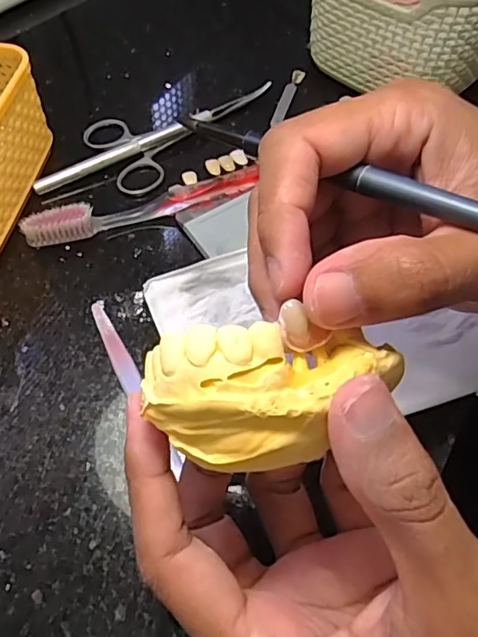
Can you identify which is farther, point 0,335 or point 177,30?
point 177,30

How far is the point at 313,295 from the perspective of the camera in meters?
0.135

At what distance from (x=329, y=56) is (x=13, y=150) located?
0.679ft

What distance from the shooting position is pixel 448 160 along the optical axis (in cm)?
15.6

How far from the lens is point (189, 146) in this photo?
0.322 meters

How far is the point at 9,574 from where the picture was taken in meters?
0.210

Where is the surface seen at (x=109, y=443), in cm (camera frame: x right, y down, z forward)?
(-5.7, 5.1, 23.4)

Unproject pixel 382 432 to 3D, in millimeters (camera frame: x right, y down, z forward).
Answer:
(33, 25, 133)

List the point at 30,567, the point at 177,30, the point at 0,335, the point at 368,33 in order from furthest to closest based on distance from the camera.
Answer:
the point at 177,30
the point at 368,33
the point at 0,335
the point at 30,567

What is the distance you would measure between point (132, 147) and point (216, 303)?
4.53 inches

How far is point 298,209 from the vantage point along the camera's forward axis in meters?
0.144

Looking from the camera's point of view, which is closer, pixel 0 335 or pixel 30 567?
pixel 30 567

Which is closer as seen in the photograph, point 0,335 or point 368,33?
point 0,335

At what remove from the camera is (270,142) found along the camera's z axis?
0.148 meters

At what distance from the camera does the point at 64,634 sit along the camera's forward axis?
203mm

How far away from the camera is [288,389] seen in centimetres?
13.7

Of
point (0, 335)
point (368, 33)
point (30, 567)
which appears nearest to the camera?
point (30, 567)

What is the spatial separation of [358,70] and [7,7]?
276 millimetres

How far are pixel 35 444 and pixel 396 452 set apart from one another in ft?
0.528

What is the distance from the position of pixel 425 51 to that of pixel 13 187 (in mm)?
239

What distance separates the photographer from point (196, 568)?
15.3 centimetres

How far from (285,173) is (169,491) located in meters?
0.095

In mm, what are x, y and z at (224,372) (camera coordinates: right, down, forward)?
(-4, 12, 135)
